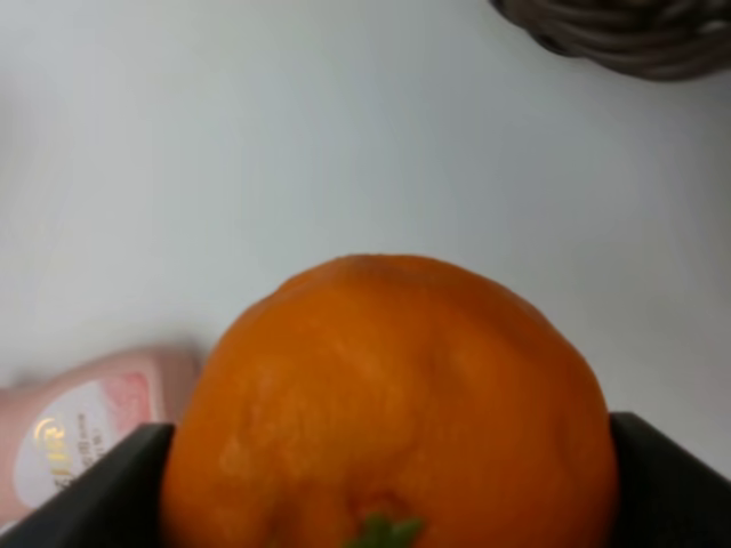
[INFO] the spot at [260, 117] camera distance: 9.9 in
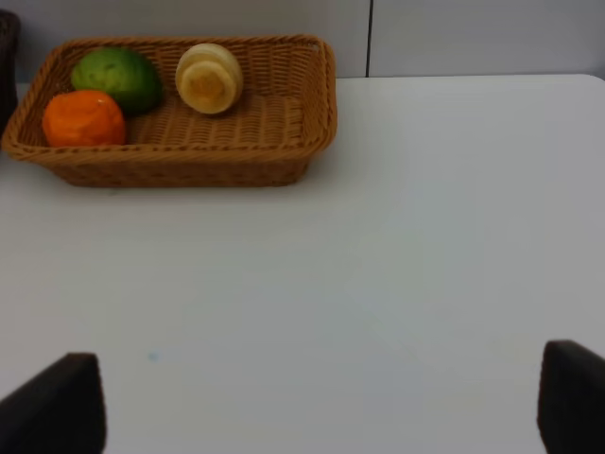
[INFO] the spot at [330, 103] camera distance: 21.2 in
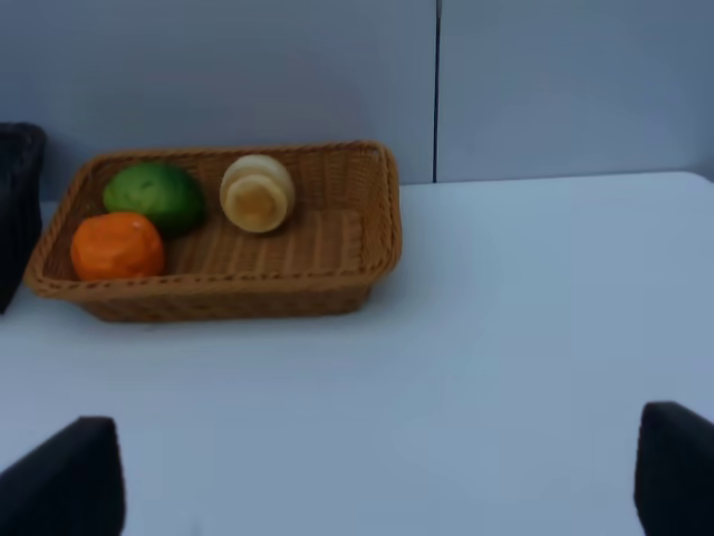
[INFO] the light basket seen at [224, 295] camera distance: 20.4 in
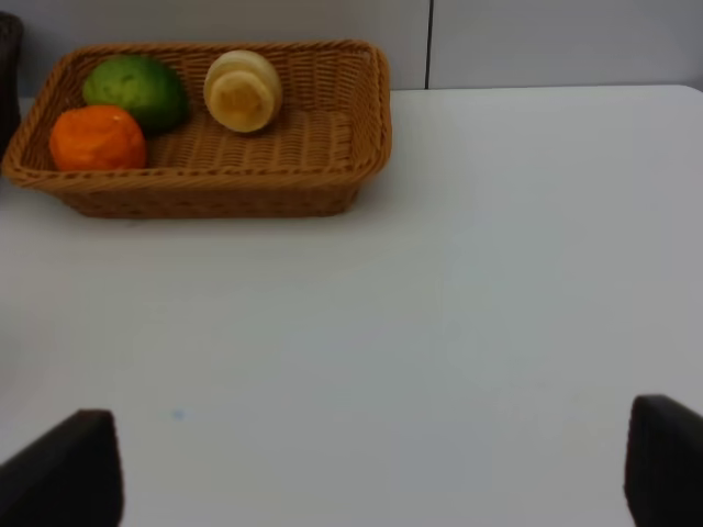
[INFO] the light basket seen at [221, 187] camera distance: 19.4 in
